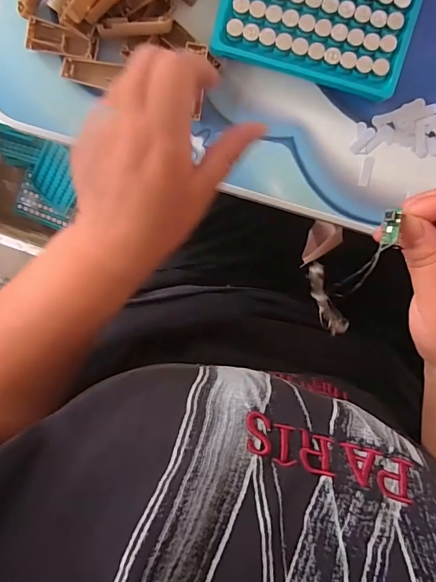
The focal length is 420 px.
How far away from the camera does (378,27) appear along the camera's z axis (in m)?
0.283

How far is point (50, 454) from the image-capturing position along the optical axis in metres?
0.194

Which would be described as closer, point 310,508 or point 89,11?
point 310,508

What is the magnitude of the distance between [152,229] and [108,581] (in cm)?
15.7

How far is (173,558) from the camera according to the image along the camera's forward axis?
167mm

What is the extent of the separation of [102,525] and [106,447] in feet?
0.113

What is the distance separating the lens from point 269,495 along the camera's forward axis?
0.199 m

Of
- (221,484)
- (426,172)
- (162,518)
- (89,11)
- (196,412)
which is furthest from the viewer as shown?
(426,172)

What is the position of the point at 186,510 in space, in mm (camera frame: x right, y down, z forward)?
(-13, 89, 178)

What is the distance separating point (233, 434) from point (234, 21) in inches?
10.25

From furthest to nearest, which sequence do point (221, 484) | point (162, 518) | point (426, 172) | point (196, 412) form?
1. point (426, 172)
2. point (196, 412)
3. point (221, 484)
4. point (162, 518)

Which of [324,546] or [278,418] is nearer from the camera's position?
[324,546]

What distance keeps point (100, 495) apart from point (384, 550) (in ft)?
0.411

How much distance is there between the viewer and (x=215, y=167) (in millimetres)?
241

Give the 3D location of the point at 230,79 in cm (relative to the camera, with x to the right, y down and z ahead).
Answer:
(1.0, -15.8, 30.3)

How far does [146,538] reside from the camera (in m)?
0.166

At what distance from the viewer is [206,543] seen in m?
0.179

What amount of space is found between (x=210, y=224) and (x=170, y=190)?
0.154 metres

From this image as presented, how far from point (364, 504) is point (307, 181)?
0.707 feet

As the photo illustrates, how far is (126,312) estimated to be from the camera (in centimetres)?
33.2

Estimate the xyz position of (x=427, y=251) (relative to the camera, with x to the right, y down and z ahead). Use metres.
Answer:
(0.117, -0.022, 0.240)

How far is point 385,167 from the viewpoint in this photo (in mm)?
320

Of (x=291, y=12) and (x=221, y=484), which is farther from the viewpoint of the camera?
(x=291, y=12)
